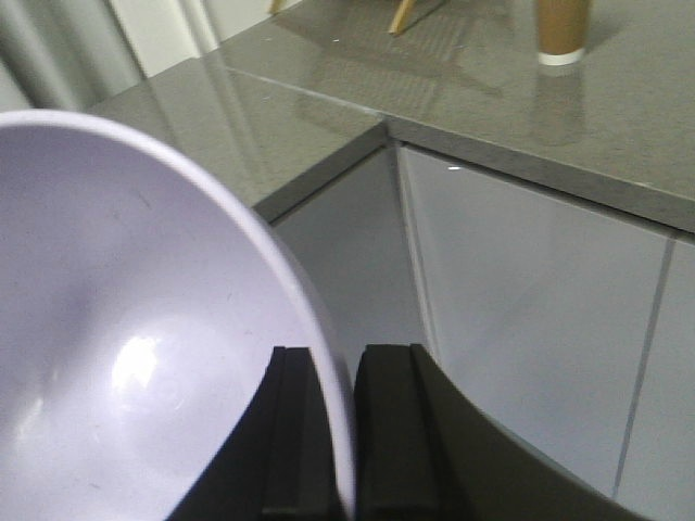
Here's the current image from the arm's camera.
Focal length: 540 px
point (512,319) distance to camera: 89 cm
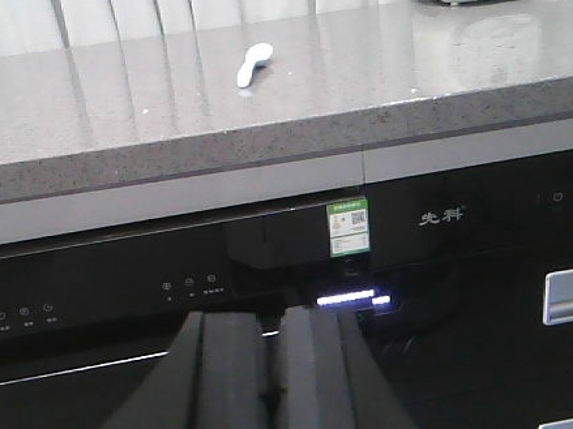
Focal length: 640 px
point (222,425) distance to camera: 9 cm
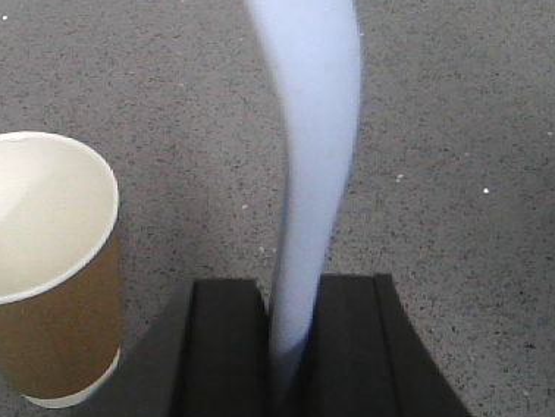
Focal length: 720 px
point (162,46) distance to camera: 57 cm
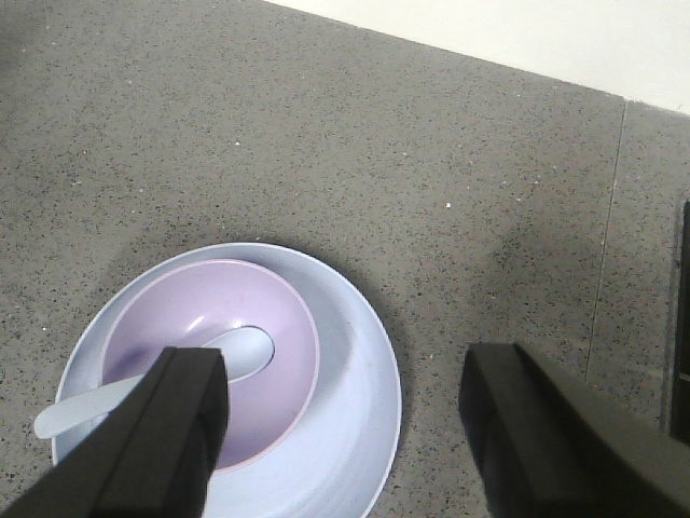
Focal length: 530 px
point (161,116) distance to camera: 50 cm
